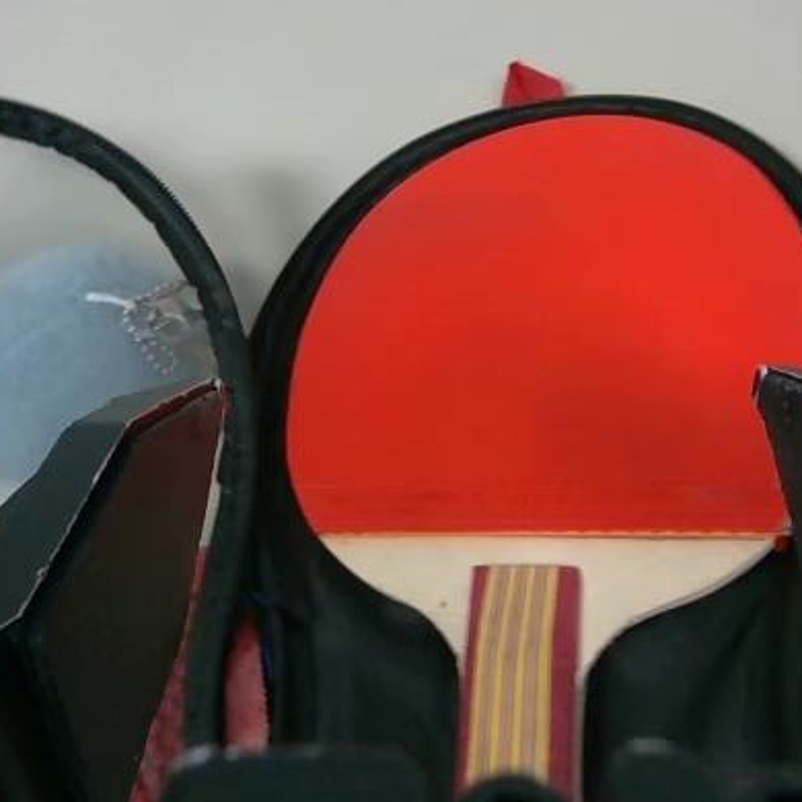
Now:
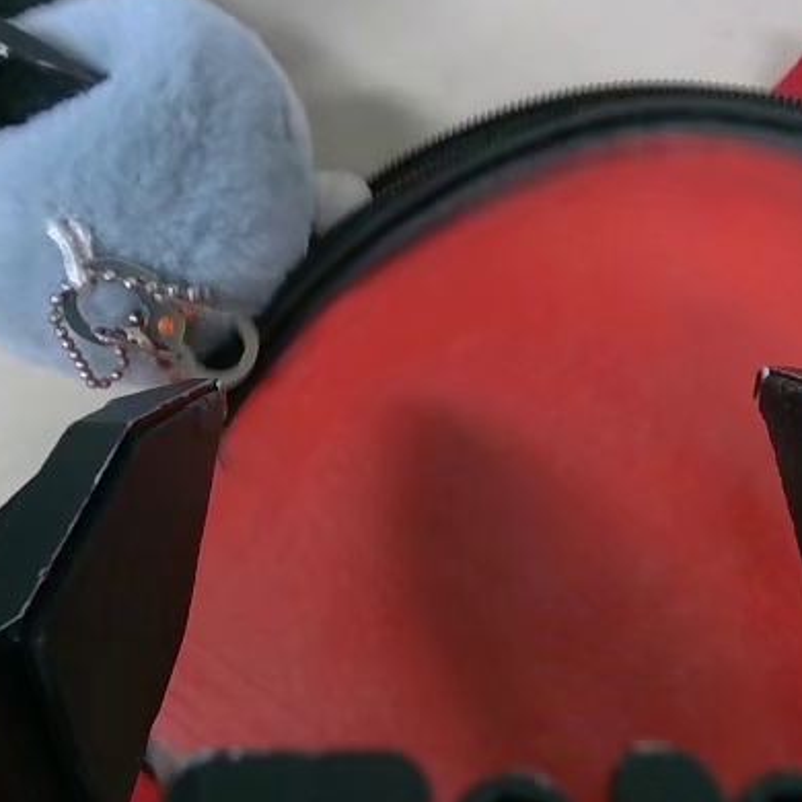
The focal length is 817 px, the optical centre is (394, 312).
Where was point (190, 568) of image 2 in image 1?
on the gripper
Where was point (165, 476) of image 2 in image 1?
on the gripper
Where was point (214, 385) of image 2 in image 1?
on the gripper
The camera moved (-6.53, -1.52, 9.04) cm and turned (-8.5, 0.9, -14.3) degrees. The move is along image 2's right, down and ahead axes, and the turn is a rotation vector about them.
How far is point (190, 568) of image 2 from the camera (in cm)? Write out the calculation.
Match in image 1: it moves with the camera, so can't triangulate
Estimated depth ≈ 8.7 cm
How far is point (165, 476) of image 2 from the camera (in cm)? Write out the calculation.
Match in image 1: it moves with the camera, so can't triangulate
Estimated depth ≈ 8.1 cm
